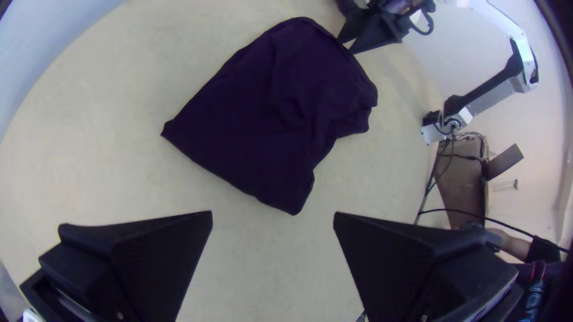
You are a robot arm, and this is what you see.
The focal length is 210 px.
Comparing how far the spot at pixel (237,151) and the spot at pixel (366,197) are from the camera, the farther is the spot at pixel (366,197).
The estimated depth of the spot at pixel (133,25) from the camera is 23 cm.
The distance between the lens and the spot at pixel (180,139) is 23 cm.
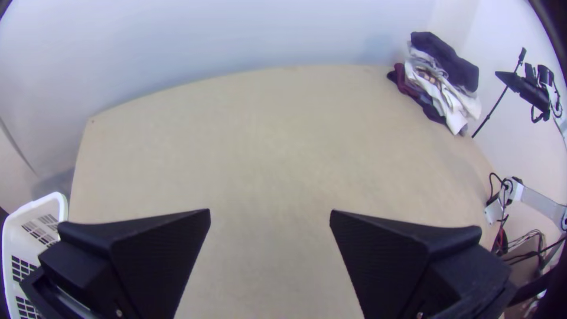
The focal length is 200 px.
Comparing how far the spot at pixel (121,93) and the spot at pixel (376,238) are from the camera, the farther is the spot at pixel (121,93).
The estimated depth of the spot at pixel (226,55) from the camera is 49 cm.
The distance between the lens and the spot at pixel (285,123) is 41 cm.
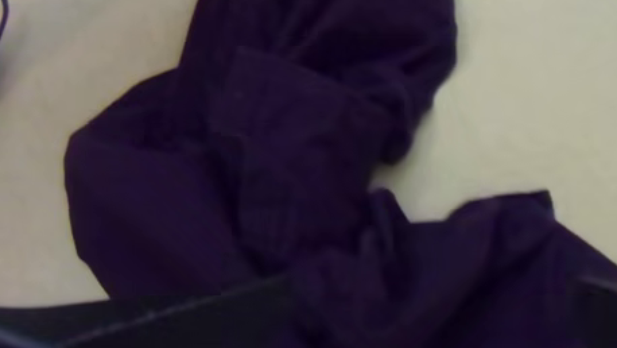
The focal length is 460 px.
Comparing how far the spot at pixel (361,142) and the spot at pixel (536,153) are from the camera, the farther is the spot at pixel (536,153).
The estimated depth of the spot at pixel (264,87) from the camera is 25 cm.
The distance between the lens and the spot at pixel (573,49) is 33 cm.
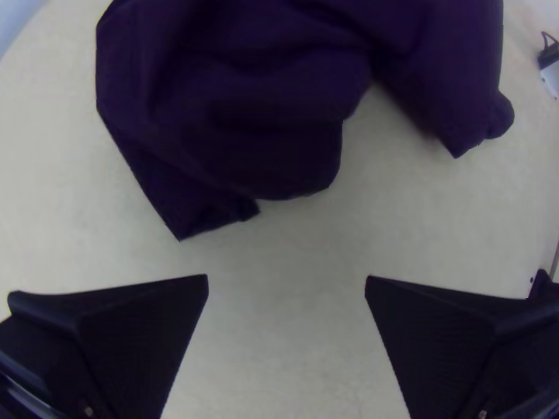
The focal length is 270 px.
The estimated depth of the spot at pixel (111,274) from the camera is 16 cm.
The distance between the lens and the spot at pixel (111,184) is 17 cm.
